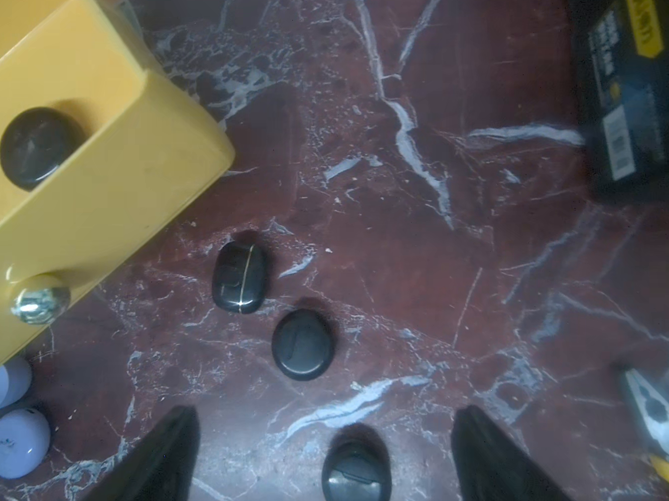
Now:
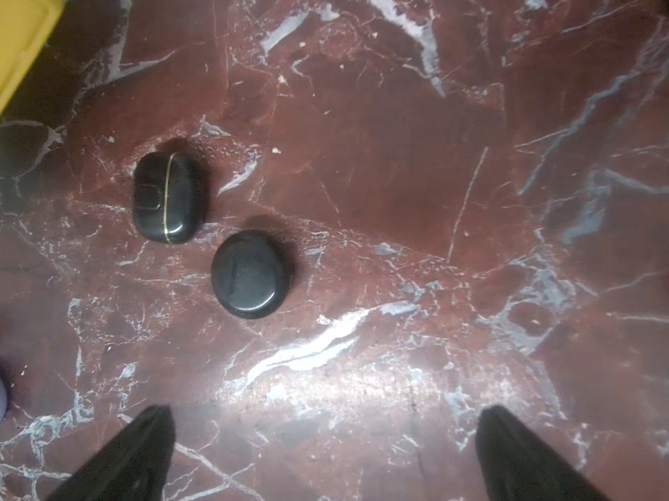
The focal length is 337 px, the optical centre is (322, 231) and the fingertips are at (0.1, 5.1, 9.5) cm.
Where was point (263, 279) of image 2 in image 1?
[316, 349]
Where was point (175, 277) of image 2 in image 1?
[233, 341]
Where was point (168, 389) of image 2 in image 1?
[213, 439]
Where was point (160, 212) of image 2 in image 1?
[238, 288]
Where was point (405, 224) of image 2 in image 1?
[422, 316]
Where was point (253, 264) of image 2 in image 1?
[310, 336]
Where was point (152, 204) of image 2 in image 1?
[234, 282]
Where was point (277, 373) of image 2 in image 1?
[313, 429]
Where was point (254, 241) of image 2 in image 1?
[309, 317]
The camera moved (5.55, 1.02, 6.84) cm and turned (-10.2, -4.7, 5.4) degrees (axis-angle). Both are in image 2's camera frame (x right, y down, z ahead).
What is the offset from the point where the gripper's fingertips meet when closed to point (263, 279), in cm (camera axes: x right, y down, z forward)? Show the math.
Match in image 1: (316, 349)
Lens distortion: small
Without the rotation = (316, 349) rotated by (10.2, 4.7, -5.4) degrees = (351, 284)
Disparity in x = 351 − 263 = 88 px
Pixels from centre = 351 − 322 = 29 px
Depth = (focal length × move right − pixels from centre × move ahead) / disparity = (337 × 5.55 − 29 × 6.84) / 88 = (1870.35 − 198.36) / 88 = 1671.99 / 88 = 19.0 cm
Right of the camera ≈ -3.3 cm
Down from the camera ≈ 2.5 cm
Offset = (right, down, depth) − fingertips = (-3.3, 2.5, 19.0) − (0.1, 5.1, 9.5) = (-3.4, -2.6, 9.5) cm
If I closed now, would that point be between the fingertips? no
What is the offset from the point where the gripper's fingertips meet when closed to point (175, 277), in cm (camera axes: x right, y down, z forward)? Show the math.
Match in image 1: (233, 341)
Lens distortion: small
Without the rotation = (233, 341) rotated by (10.2, 4.7, -5.4) degrees = (272, 282)
Disparity in x = 272 − 175 = 97 px
Pixels from centre = 272 − 322 = -50 px
Depth = (focal length × move right − pixels from centre × move ahead) / disparity = (337 × 5.55 − (-50) × 6.84) / 97 = (1870.35 − (-342)) / 97 = 2212.35 / 97 = 22.8 cm
Right of the camera ≈ -9.9 cm
Down from the camera ≈ 2.9 cm
Offset = (right, down, depth) − fingertips = (-9.9, 2.9, 22.8) − (0.1, 5.1, 9.5) = (-10.0, -2.2, 13.3) cm
If I closed now, would that point be between the fingertips? no
